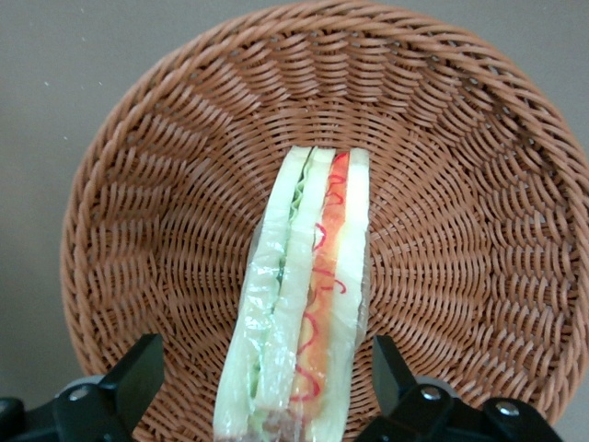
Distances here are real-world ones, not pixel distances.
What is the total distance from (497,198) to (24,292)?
0.327 m

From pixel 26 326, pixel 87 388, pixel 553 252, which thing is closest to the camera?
pixel 87 388

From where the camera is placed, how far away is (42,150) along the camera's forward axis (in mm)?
242

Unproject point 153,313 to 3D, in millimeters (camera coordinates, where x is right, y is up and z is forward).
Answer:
(-95, -58, 234)

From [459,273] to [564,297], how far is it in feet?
0.182

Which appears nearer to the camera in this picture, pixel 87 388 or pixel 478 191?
pixel 87 388

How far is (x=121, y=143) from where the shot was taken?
0.609 feet

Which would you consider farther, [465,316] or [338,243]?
[465,316]

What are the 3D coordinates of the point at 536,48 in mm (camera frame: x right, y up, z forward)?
(153, 113, 227)

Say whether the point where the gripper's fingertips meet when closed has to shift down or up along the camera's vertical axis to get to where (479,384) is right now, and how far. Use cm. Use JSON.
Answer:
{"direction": "down", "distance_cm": 4.7}

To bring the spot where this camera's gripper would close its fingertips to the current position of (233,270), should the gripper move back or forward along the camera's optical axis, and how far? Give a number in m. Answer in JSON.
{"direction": "forward", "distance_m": 0.070}

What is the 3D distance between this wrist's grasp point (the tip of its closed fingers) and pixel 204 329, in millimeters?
93

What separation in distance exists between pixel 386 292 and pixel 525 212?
94 mm

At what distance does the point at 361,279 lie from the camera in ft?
0.523

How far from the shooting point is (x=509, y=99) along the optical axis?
6.79 inches

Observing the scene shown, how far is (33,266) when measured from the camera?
25.3 cm

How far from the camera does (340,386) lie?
5.27 inches

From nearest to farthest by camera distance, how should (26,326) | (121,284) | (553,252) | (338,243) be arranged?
(338,243) → (553,252) → (121,284) → (26,326)

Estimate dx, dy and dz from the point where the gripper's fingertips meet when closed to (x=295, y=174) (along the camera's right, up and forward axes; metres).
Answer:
(0.012, 0.080, 0.029)

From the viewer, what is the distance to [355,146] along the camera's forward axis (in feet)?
0.722

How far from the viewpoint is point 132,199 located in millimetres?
209

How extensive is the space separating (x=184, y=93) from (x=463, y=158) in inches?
6.61

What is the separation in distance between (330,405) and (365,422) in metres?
0.144

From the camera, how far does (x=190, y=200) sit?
23.2cm

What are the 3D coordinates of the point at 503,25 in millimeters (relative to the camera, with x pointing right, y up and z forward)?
(131, 127, 225)

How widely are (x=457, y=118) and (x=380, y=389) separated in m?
0.154

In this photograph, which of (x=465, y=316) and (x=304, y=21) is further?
(x=465, y=316)
